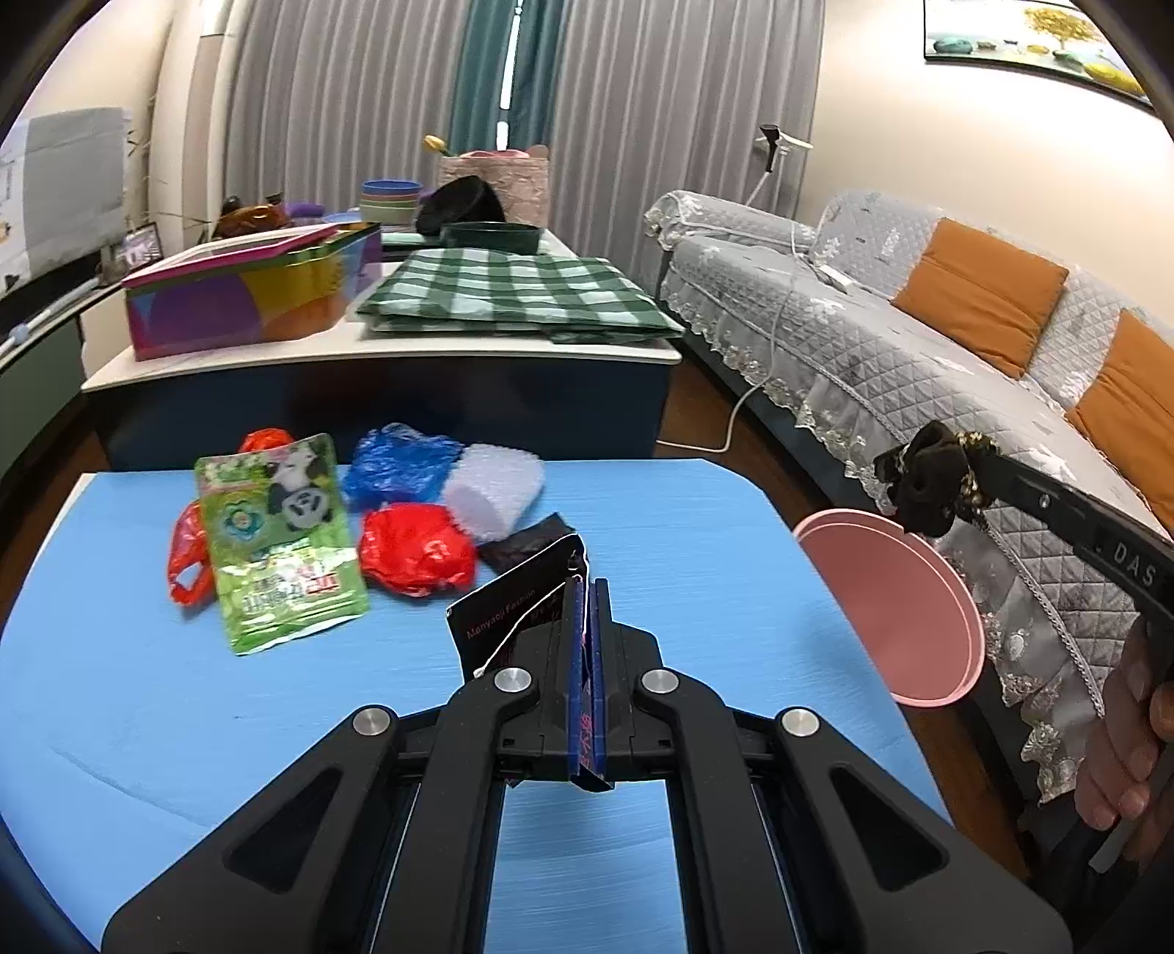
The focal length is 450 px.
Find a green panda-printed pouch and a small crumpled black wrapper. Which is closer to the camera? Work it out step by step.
Green panda-printed pouch: at (283, 536), depth ≈ 23.1 cm
Small crumpled black wrapper: at (525, 540), depth ≈ 27.8 cm
Compare the depths: 23.1 < 27.8
Closer to the camera: green panda-printed pouch
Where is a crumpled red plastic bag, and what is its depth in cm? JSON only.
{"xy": [415, 547], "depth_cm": 25.3}
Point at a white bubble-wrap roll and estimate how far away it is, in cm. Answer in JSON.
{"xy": [496, 481], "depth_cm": 27.8}
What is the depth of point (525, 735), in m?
0.068
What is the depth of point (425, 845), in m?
0.040
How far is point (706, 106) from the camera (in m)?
1.583
